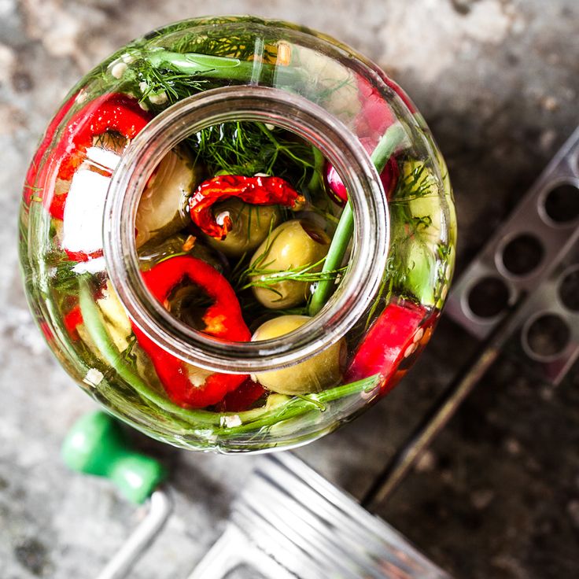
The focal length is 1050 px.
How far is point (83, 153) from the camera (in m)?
0.283
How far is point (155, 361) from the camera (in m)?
0.275
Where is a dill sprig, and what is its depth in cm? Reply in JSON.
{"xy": [253, 151], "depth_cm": 28.4}
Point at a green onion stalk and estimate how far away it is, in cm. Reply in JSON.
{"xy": [206, 416], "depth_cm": 28.3}
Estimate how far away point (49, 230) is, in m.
0.289
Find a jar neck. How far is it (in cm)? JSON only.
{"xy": [308, 130], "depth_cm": 26.2}
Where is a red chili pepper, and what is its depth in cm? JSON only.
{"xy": [215, 326], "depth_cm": 27.0}
